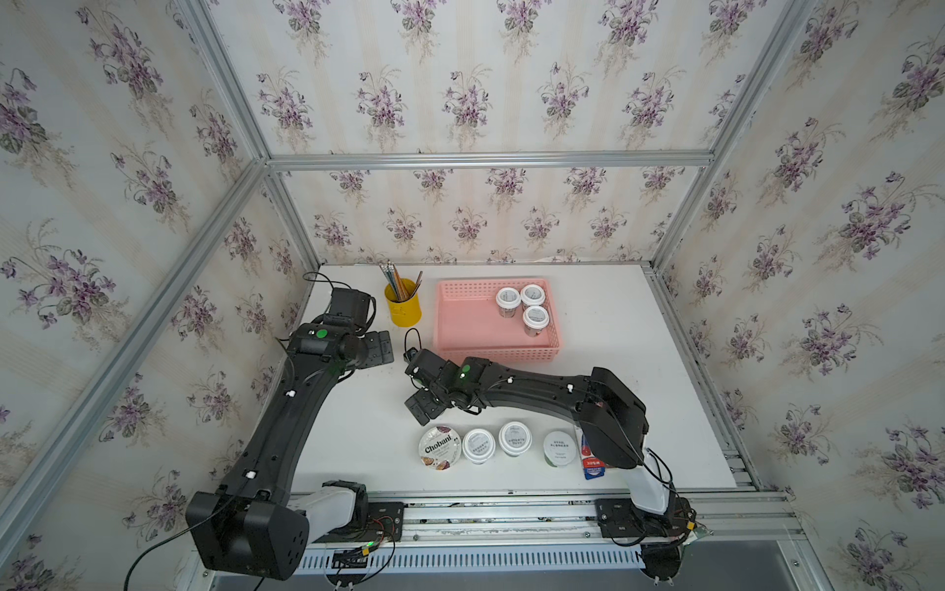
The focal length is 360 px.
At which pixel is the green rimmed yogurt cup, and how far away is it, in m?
(558, 448), 0.789 m
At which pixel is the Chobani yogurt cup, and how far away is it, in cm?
(440, 447), 79.9 cm
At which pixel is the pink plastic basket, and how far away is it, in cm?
(468, 323), 110.3 cm
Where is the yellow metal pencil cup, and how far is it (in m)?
(407, 311), 1.002 m
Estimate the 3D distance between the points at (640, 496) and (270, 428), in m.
0.592
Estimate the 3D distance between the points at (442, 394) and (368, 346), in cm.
17.0
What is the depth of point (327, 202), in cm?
107.5
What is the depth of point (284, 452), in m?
0.421
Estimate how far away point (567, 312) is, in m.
1.102
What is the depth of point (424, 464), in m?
0.769
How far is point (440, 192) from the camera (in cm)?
106.8
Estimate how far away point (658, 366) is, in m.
0.991
